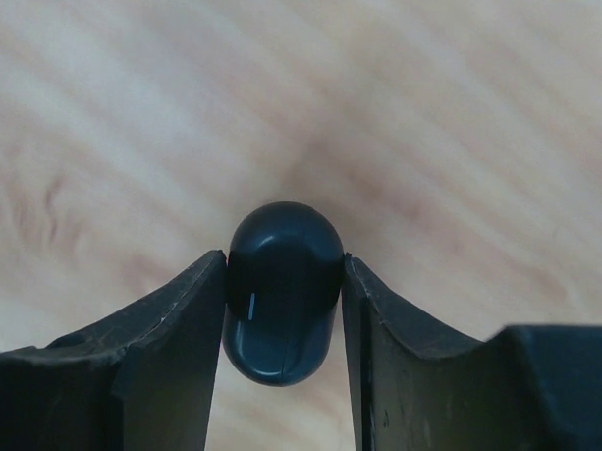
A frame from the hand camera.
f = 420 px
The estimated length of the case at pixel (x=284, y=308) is 6.1 cm.
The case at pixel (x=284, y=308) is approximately 3.6 cm in width.
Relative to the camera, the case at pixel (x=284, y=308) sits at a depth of 13.5 cm.
